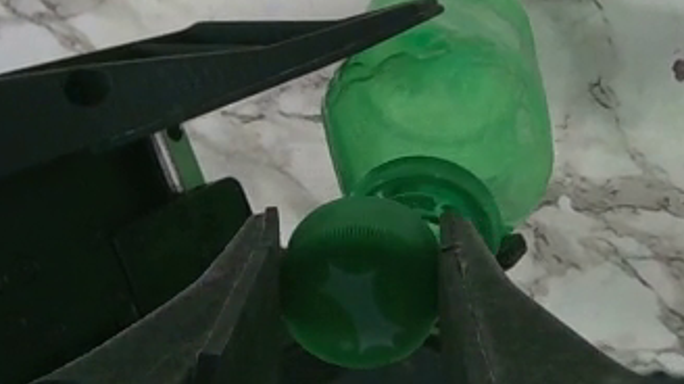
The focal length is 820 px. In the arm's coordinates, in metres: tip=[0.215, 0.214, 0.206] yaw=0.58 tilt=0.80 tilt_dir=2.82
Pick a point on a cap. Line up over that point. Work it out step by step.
Cap: pixel (361, 257)
Where the gripper would land: (448, 188)
Error right in the image ≈ 0.004 m
Error up in the image ≈ -0.001 m
Image right, in the arm's axes = (cos(yaw), sin(yaw)) = (cos(0.58), sin(0.58)) = (0.836, 0.548)
Image up, in the arm's axes = (-sin(yaw), cos(yaw)) = (-0.548, 0.836)
Move = error right · image right + error up · image up = 0.004 · (0.836, 0.548) + (-0.001) · (-0.548, 0.836) = (0.004, 0.001) m
Target = tip + move = (0.215, 0.214) + (0.004, 0.001) = (0.219, 0.215) m
Length of the move = √(0.004² + 0.001²) = 0.004 m
Lined up before moving (within 0.02 m)? 0.004 < 0.02, so yes
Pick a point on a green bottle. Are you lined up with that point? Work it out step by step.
Green bottle: pixel (434, 115)
Where the gripper would land: (448, 188)
Error right in the image ≈ -0.014 m
Error up in the image ≈ 0.009 m
Image right, in the arm's axes = (cos(yaw), sin(yaw)) = (cos(0.58), sin(0.58)) = (0.836, 0.548)
Image up, in the arm's axes = (-sin(yaw), cos(yaw)) = (-0.548, 0.836)
Move = error right · image right + error up · image up = -0.014 · (0.836, 0.548) + 0.009 · (-0.548, 0.836) = (-0.017, 0.000) m
Target = tip + move = (0.215, 0.214) + (-0.017, 0.000) = (0.198, 0.214) m
Length of the move = √((-0.017)² + 0.000²) = 0.017 m
Lined up (within 0.02 m)? 0.017 < 0.02, so yes
